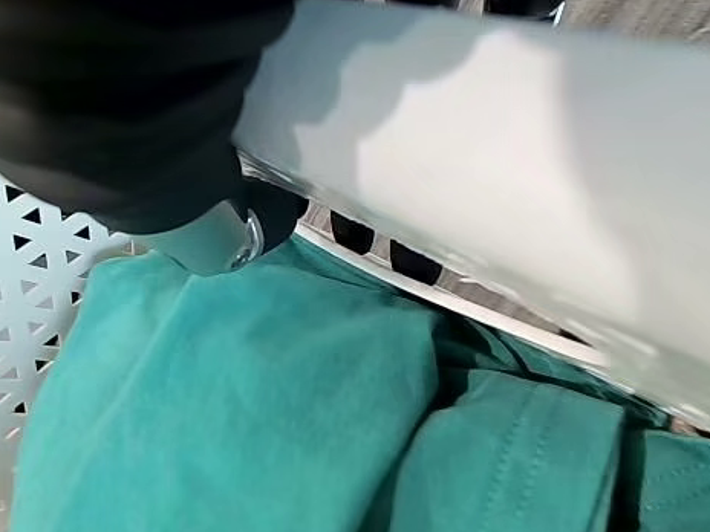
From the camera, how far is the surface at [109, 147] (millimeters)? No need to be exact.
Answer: ~67 millimetres
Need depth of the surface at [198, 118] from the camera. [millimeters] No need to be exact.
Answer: ~71 millimetres
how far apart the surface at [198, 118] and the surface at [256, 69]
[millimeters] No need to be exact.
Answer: ~12 millimetres
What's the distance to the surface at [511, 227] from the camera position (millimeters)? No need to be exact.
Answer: ~62 millimetres
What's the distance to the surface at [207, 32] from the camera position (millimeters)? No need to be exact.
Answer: ~61 millimetres
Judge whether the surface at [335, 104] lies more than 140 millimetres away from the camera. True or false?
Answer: False
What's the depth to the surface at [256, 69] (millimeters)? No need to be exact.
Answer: ~74 millimetres
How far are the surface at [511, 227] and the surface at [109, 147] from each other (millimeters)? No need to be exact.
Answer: ~56 millimetres
